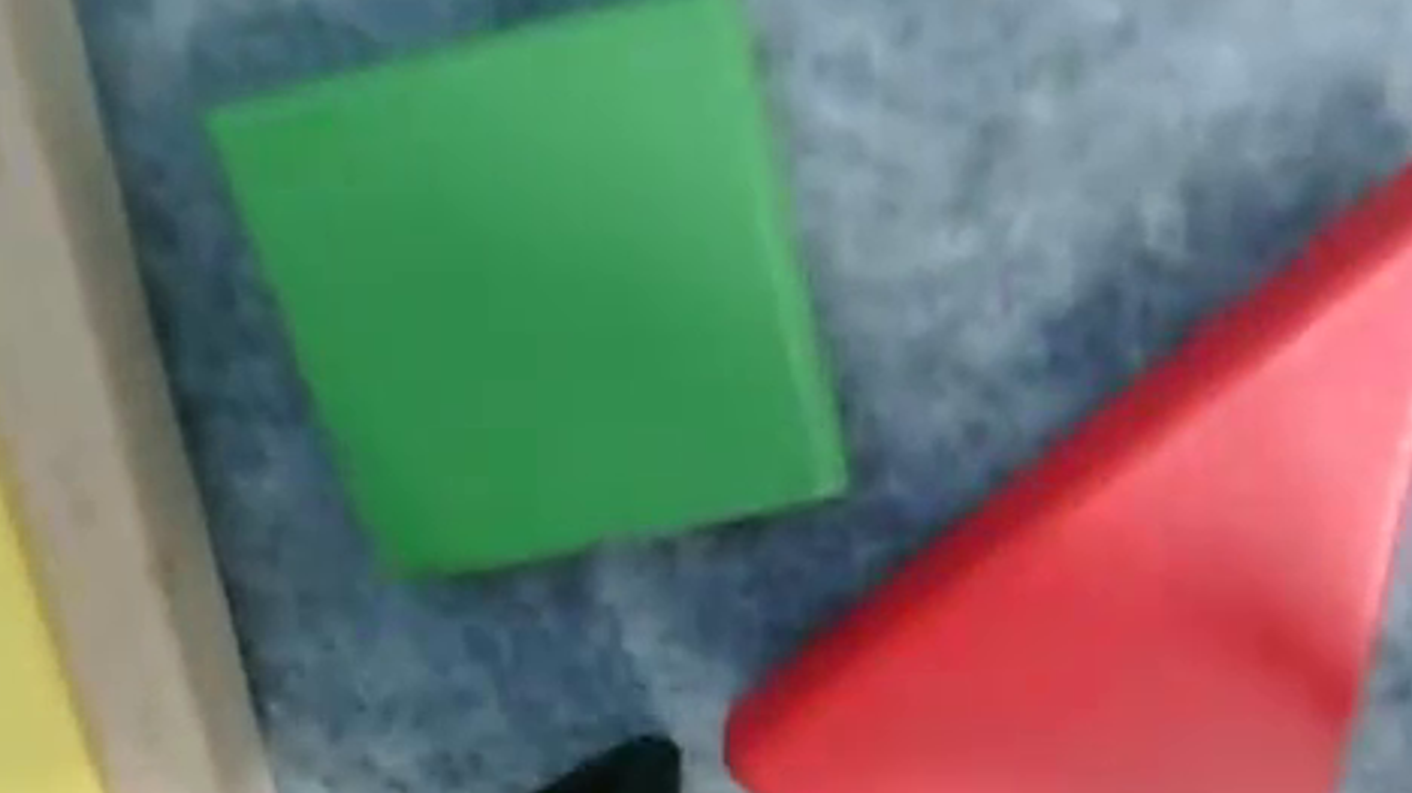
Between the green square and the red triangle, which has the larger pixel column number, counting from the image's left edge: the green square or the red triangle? the red triangle
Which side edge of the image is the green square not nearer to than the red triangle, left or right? right
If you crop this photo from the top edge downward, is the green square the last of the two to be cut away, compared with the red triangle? no
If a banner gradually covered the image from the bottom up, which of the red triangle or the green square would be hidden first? the red triangle
